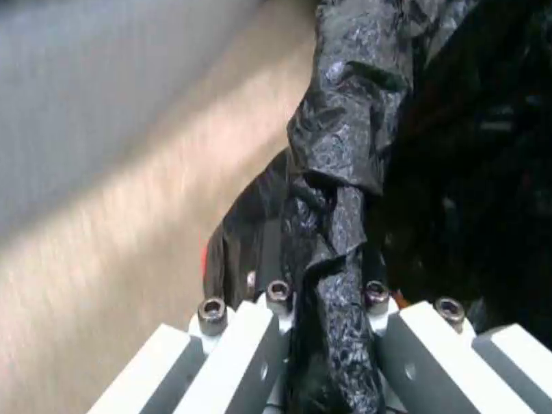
Who's farther from the camera here, pixel (439, 328) or pixel (449, 137)? Tell me briefly. Pixel (449, 137) is more distant.
Work out how far pixel (531, 146) is from the camera's viewpoint. [inches] Tell me briefly. I'd say 7.4 in.
Depth to pixel (92, 36), please. [inches] Tell me briefly. It's 15.3 in away.
distance pixel (449, 76) and pixel (531, 146)
[inches] Tell me briefly. Best guess: 2.5 in.
Of pixel (449, 76) and pixel (12, 152), which one is farther from the camera? Tell me briefly. The more distant is pixel (12, 152).
